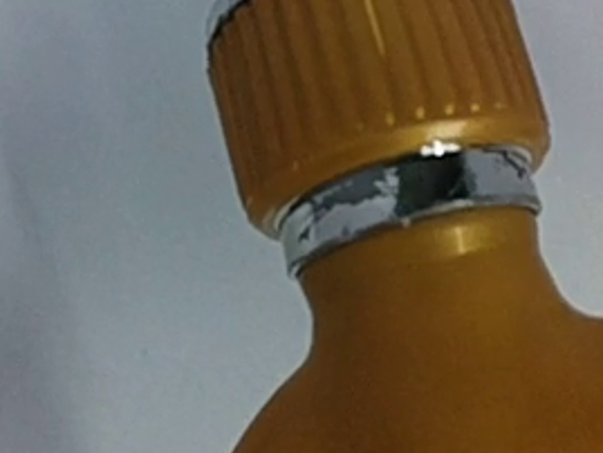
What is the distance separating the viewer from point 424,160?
0.246ft

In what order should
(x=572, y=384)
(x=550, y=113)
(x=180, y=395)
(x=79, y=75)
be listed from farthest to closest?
(x=550, y=113) → (x=79, y=75) → (x=180, y=395) → (x=572, y=384)

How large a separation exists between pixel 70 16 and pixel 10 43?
0.085 ft

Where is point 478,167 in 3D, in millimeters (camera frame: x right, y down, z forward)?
(18, -6, 76)

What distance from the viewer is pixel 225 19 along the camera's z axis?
8.3 centimetres

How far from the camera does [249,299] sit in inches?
10.24

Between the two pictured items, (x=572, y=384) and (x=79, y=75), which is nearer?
(x=572, y=384)

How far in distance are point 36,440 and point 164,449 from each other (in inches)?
1.64

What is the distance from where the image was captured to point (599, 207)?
299 mm

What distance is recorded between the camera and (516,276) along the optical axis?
76 mm

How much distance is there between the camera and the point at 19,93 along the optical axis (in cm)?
26.4

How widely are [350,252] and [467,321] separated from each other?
14mm

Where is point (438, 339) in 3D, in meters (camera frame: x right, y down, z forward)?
(0.013, 0.011, 0.074)

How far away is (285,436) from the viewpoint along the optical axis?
0.08 meters

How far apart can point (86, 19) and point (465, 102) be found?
0.23 metres

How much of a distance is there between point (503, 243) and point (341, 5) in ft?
0.10

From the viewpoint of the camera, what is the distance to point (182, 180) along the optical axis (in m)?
0.27

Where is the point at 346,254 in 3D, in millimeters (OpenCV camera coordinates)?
(5, 3, 77)

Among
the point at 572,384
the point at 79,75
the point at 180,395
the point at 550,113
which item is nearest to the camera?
the point at 572,384

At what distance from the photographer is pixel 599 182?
0.30m

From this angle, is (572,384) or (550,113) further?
(550,113)
